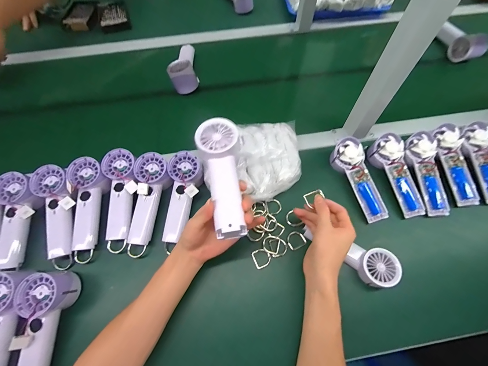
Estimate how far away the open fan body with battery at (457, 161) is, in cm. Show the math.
Opposite edges: (443, 124), (467, 206)
True size: about 18.0 cm
Size in pixels = sqrt((467 - 443)^2 + (206 - 124)^2) = 85 px
Focal length: about 240 px
Depth = focal length * true size / size in pixels = 240 * 18.0 / 85 = 50.8 cm
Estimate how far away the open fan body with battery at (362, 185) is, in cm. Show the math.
Opposite edges: (340, 140), (372, 223)
True size: about 18.4 cm
Size in pixels = sqrt((372 - 340)^2 + (223 - 140)^2) = 89 px
Depth = focal length * true size / size in pixels = 240 * 18.4 / 89 = 49.6 cm
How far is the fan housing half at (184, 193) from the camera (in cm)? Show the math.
Opposite edges: (183, 150), (175, 243)
True size: about 18.2 cm
Size in pixels = sqrt((183 - 175)^2 + (243 - 150)^2) = 93 px
Depth = focal length * true size / size in pixels = 240 * 18.2 / 93 = 47.0 cm
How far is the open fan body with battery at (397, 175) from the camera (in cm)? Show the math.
Opposite edges: (381, 136), (408, 218)
True size: about 18.1 cm
Size in pixels = sqrt((408 - 381)^2 + (218 - 136)^2) = 86 px
Depth = focal length * true size / size in pixels = 240 * 18.1 / 86 = 50.5 cm
